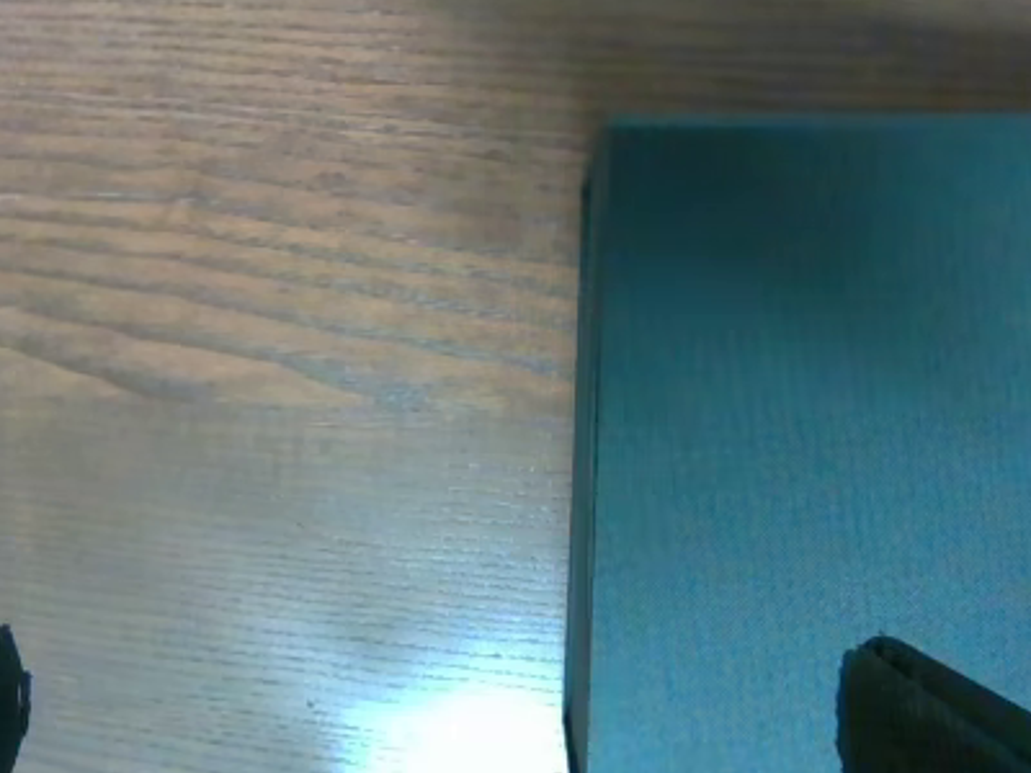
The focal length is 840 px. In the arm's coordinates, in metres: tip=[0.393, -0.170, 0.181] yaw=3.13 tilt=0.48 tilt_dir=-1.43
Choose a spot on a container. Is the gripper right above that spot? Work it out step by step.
Container: pixel (893, 434)
Where the gripper would land: (473, 495)
Error right in the image ≈ 0.100 m
Error up in the image ≈ 0.025 m
Image right, in the arm's axes = (cos(yaw), sin(yaw)) = (cos(3.13), sin(3.13)) = (-1.000, 0.012)
Image up, in the arm's axes = (-sin(yaw), cos(yaw)) = (-0.012, -1.000)
Move = error right × image right + error up × image up = 0.100 × (-1.000, 0.012) + 0.025 × (-0.012, -1.000) = (-0.100, -0.024) m
New position = tip + move = (0.393, -0.170) + (-0.100, -0.024) = (0.293, -0.194) m
Length of the move = √((-0.100)² + (-0.024)²) = 0.103 m
Lined up (within 0.02 m)? 0.103 ≥ 0.02, so no
